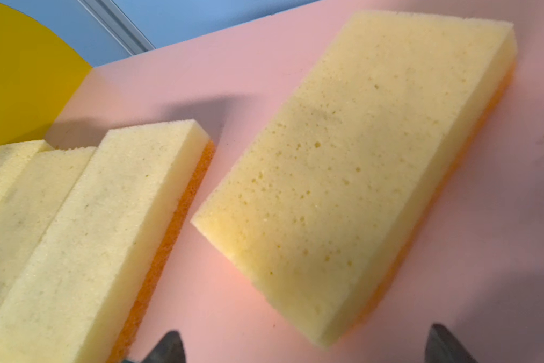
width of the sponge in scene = 6.9 centimeters
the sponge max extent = 11.6 centimeters
